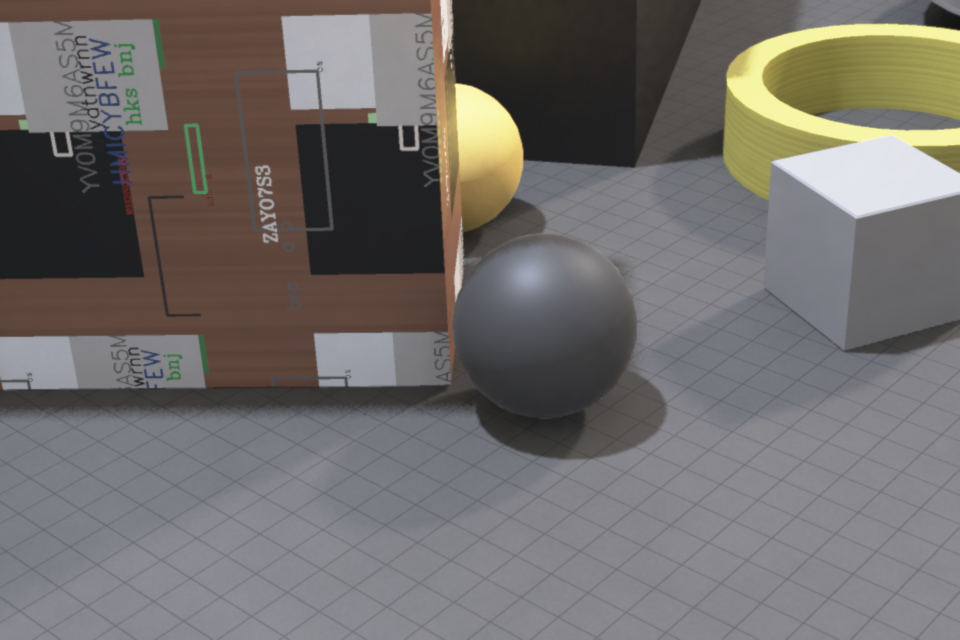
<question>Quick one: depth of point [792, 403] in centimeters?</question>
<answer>approx. 34.1 centimeters</answer>
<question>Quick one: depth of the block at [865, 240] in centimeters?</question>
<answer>approx. 34.6 centimeters</answer>
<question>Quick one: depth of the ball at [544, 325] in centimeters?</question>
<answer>approx. 31.5 centimeters</answer>
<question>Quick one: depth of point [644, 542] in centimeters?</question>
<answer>approx. 30.0 centimeters</answer>
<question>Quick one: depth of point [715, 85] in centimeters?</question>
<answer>approx. 50.9 centimeters</answer>
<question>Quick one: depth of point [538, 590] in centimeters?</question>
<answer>approx. 28.9 centimeters</answer>
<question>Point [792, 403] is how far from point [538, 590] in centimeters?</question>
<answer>approx. 8.4 centimeters</answer>
